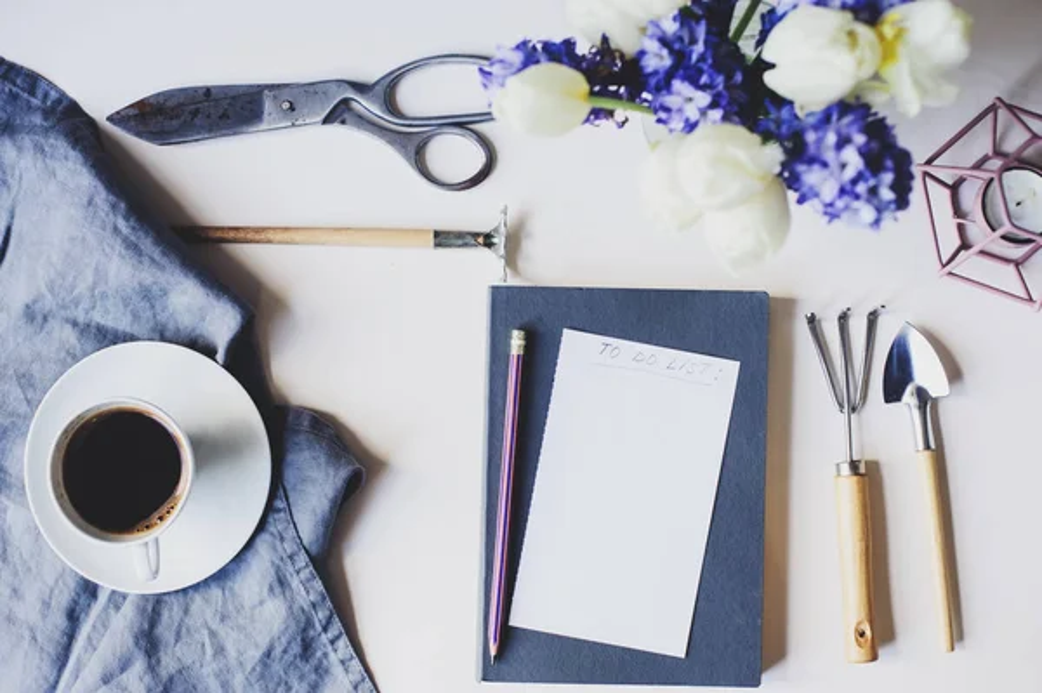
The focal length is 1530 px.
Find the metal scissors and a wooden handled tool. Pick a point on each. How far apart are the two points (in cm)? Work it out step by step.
Metal scissors: at (309, 110), depth ≈ 86.4 cm
Wooden handled tool: at (851, 490), depth ≈ 86.3 cm
Difference across the image ≈ 37.3 cm
Depth difference = 86.4 − 86.3 = 0.1 cm
Straight-line distance = √(difference across the image² + depth difference²) = √(37.3² + 0.1²) = 37.3 cm
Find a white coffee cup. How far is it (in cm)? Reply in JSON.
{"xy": [145, 523], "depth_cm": 80.4}
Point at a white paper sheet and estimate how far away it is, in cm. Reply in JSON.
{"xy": [622, 494], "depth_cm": 86.7}
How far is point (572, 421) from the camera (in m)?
0.867
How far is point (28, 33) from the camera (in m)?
0.870
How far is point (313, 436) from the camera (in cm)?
84.9
